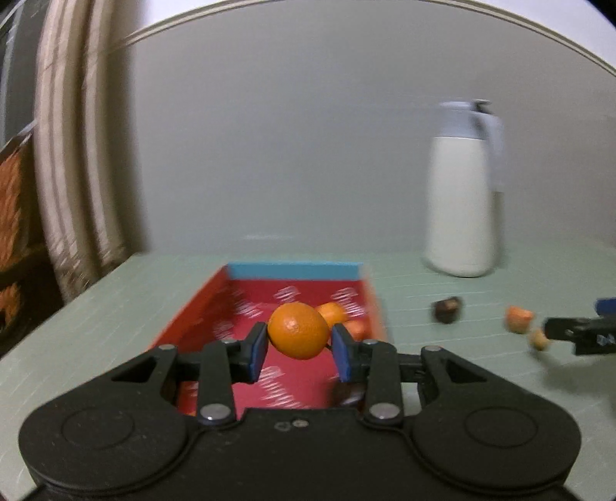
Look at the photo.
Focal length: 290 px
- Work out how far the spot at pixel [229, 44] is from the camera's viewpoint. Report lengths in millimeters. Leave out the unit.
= 442
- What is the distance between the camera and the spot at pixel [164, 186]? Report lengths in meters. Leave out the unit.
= 0.565
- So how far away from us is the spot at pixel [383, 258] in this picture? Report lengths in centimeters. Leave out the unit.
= 49.0
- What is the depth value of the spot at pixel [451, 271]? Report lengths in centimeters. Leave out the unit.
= 39.7
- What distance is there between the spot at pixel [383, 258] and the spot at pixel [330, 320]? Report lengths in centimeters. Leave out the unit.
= 24.8
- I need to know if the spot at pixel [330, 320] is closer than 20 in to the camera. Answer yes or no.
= yes
